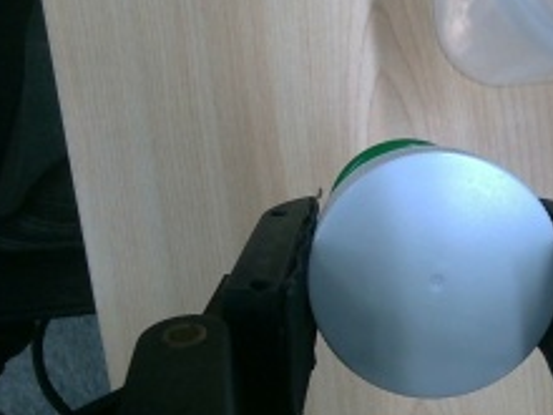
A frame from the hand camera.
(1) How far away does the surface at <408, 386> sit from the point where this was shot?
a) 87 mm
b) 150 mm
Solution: a) 87 mm
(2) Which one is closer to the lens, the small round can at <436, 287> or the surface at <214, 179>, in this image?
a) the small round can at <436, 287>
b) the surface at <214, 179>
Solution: a) the small round can at <436, 287>
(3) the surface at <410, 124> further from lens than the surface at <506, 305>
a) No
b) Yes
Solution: b) Yes
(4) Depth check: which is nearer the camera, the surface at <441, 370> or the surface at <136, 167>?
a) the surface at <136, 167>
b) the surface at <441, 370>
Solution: b) the surface at <441, 370>
